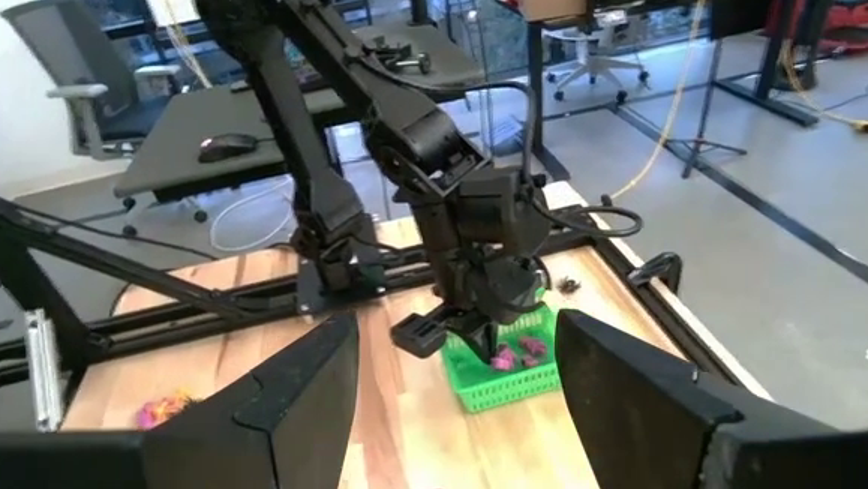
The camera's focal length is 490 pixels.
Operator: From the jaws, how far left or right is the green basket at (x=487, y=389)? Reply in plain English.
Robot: To line the gripper up with the green basket at (x=487, y=389), it needs to move 60 mm right.
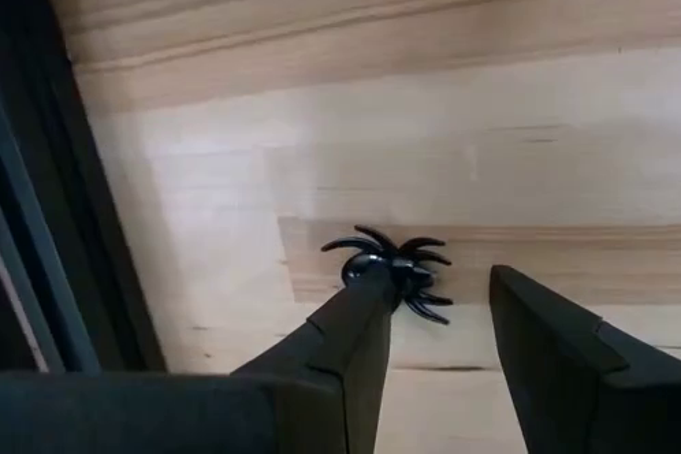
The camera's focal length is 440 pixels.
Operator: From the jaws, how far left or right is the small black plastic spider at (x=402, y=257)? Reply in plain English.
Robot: To line the gripper up with the small black plastic spider at (x=402, y=257), it needs to move 11 mm left.
